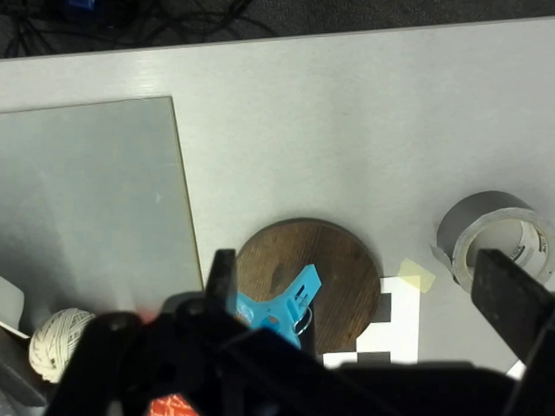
How much is the distance from the blue peg near (285, 305) to the grey table near (332, 110)?
=> Around 7.9 inches.
Estimate how far from the lens the blue peg near (285, 305) is.
=> 13.2 inches, roughly.
Please report the distance between the lens and the grey table near (332, 110).
=> Its depth is about 17.0 inches.
How far away does the surface at (79, 101) sit from the point where this was shot?
=> Around 17.2 inches.
